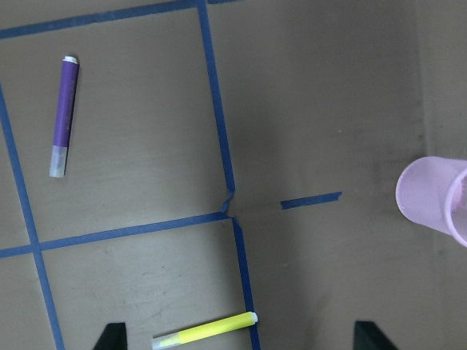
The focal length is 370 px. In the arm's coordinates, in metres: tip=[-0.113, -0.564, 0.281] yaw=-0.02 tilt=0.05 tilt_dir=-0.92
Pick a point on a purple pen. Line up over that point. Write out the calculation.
Purple pen: pixel (69, 63)
Going straight down, the gripper lands at: (216, 207)
Offset right in the image ≈ -0.158 m
Offset up in the image ≈ 0.164 m
Image right, in the arm's axes = (cos(yaw), sin(yaw)) = (cos(-0.02), sin(-0.02)) = (1.000, -0.020)
Image up, in the arm's axes = (-sin(yaw), cos(yaw)) = (0.020, 1.000)
Move = offset right × image right + offset up × image up = -0.158 × (1.000, -0.020) + 0.164 × (0.020, 1.000) = (-0.155, 0.167) m
New position = tip + move = (-0.113, -0.564) + (-0.155, 0.167) = (-0.268, -0.397) m
Length of the move = √((-0.155)² + 0.167²) = 0.228 m
Lined up already (within 0.02 m)? 0.228 ≥ 0.02, so no
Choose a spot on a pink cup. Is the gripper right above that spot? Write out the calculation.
Pink cup: pixel (432, 184)
Going straight down, the gripper lands at: (216, 207)
Offset right in the image ≈ 0.219 m
Offset up in the image ≈ 0.033 m
Image right, in the arm's axes = (cos(yaw), sin(yaw)) = (cos(-0.02), sin(-0.02)) = (1.000, -0.020)
Image up, in the arm's axes = (-sin(yaw), cos(yaw)) = (0.020, 1.000)
Move = offset right × image right + offset up × image up = 0.219 × (1.000, -0.020) + 0.033 × (0.020, 1.000) = (0.220, 0.029) m
New position = tip + move = (-0.113, -0.564) + (0.220, 0.029) = (0.107, -0.535) m
Length of the move = √(0.220² + 0.029²) = 0.222 m
Lined up (within 0.02 m)? 0.222 ≥ 0.02, so no
